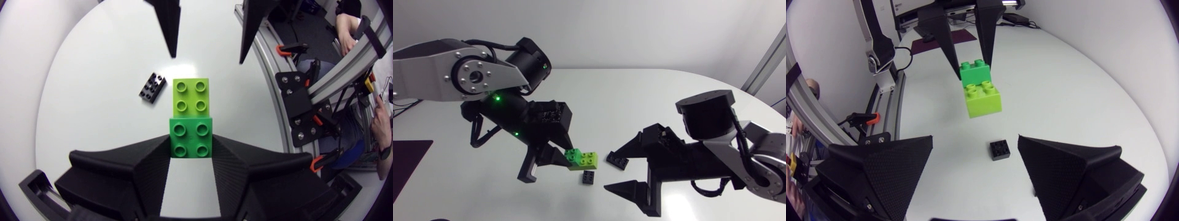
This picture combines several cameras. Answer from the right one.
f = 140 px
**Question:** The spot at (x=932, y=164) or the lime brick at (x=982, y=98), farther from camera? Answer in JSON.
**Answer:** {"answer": "spot at (x=932, y=164)"}

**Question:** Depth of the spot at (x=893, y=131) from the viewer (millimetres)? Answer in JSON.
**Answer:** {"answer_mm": 265}

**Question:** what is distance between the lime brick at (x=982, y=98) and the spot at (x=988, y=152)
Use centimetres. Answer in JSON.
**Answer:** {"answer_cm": 16.6}

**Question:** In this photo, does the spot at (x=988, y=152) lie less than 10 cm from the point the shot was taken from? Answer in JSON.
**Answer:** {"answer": false}

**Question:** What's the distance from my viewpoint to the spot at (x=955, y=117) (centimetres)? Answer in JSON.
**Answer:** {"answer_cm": 32.4}

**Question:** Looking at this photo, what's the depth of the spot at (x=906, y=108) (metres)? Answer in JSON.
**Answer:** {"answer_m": 0.351}

